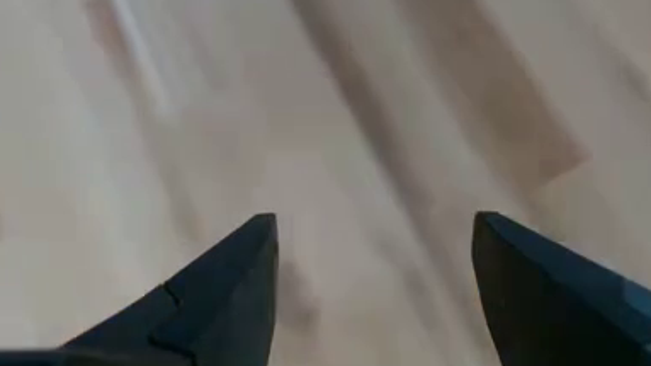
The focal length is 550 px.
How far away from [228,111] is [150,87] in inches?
1.77

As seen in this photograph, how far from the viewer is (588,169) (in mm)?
252

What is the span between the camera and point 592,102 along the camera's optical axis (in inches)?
10.15

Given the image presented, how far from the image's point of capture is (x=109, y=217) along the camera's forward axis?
272mm

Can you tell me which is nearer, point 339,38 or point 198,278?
point 198,278

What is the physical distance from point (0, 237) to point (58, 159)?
4.6 cm

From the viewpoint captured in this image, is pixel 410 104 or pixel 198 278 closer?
pixel 198 278

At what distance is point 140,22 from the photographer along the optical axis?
0.964 feet

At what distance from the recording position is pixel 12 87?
0.294 metres

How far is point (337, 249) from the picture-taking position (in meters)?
0.257

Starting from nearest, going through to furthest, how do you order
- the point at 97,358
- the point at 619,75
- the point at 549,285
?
the point at 97,358
the point at 549,285
the point at 619,75

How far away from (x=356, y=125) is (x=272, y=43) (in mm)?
63

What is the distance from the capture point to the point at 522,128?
259mm

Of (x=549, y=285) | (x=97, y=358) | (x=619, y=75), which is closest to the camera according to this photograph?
(x=97, y=358)

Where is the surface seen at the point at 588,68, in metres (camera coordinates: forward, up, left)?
(0.262, 0.055, -0.128)

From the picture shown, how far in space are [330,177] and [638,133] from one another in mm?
145

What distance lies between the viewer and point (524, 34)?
0.881 ft

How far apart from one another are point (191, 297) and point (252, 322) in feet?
0.048

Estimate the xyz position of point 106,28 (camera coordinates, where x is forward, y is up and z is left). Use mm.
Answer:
(296, 85, 120)

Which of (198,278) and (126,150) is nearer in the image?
(198,278)

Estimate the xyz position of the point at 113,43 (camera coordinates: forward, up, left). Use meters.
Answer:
(0.293, 0.075, 0.115)

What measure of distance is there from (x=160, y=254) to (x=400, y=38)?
15.8 cm

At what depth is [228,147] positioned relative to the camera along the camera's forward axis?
0.273 metres
